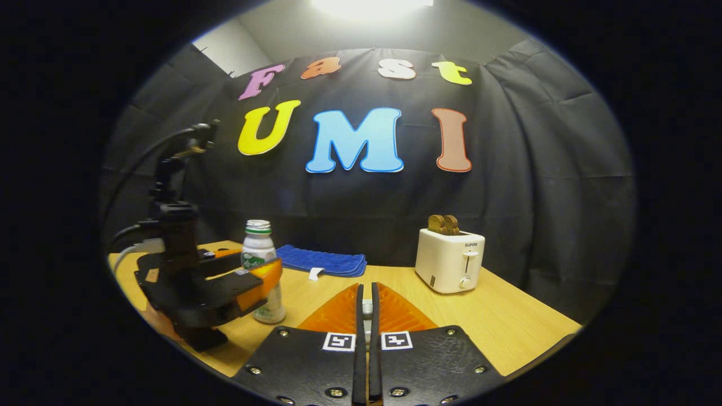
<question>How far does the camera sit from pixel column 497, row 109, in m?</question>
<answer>I'd say 0.528 m.</answer>
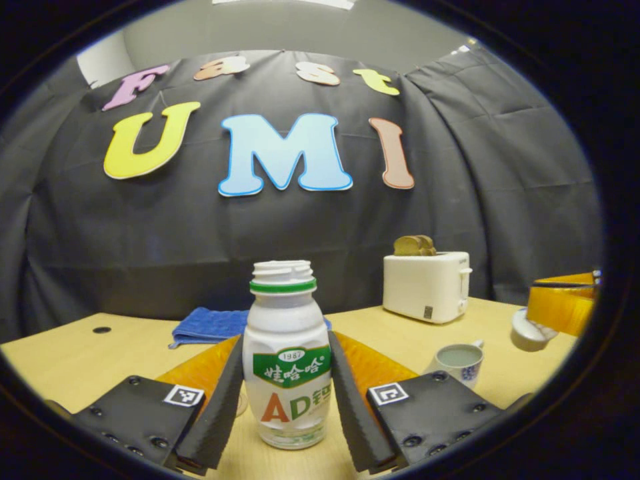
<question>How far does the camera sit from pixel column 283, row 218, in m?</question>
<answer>I'd say 0.536 m.</answer>
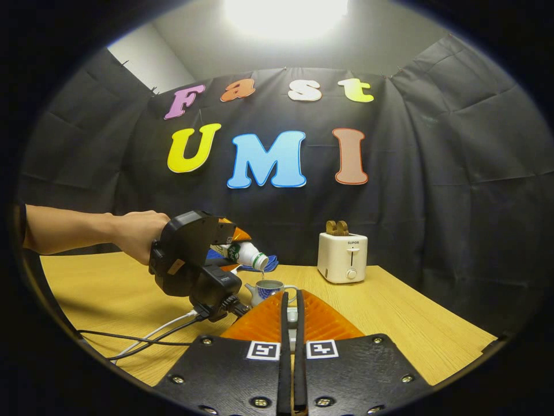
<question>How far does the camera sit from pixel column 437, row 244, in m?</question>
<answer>I'd say 0.504 m.</answer>
